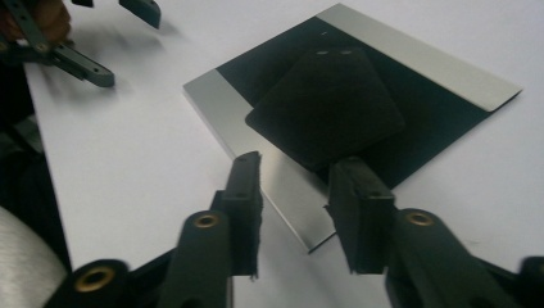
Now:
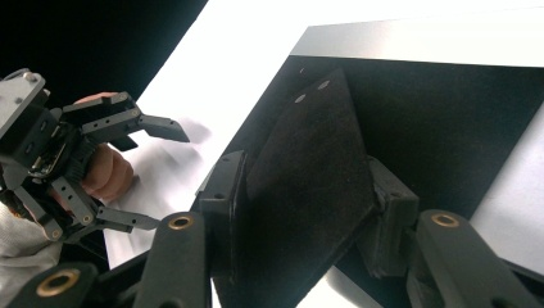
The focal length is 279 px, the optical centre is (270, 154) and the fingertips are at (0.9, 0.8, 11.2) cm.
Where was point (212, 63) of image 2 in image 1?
out of view
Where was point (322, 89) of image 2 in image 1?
[344, 54]
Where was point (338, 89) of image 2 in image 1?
[361, 60]
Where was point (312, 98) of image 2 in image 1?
[335, 56]
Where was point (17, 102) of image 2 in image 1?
out of view
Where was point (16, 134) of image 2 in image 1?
out of view
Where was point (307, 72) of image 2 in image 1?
[328, 37]
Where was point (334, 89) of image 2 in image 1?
[357, 59]
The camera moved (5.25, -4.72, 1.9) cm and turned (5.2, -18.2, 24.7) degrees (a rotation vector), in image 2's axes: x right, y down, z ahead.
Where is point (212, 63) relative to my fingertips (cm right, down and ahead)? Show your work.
Match in image 1: out of view, so can't triangulate
Estimated depth ≈ 32.7 cm
Right of the camera = (x - centre x) · depth / focal length = (212 - 270) · 32.7 / 279 = -6.8 cm
Down from the camera = (y - centre y) · depth / focal length = (63 - 154) · 32.7 / 279 = -10.7 cm
From the fingertips = (right, down, depth) - fingertips = (-6.8, -10.7, 32.7) - (0.9, 0.8, 11.2) = (-7.7, -11.5, 21.5) cm
Would the fingertips close on that exact spot? no
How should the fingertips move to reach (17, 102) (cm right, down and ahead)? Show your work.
Match in image 1: out of view, so can't triangulate
Estimated depth ≈ 18.7 cm
Right of the camera ≈ -17.1 cm
Down from the camera ≈ -3.6 cm
From the fingertips = (right, down, depth) - fingertips = (-17.1, -3.6, 18.7) - (0.9, 0.8, 11.2) = (-18.0, -4.4, 7.5) cm
Would the fingertips close on that exact spot? no
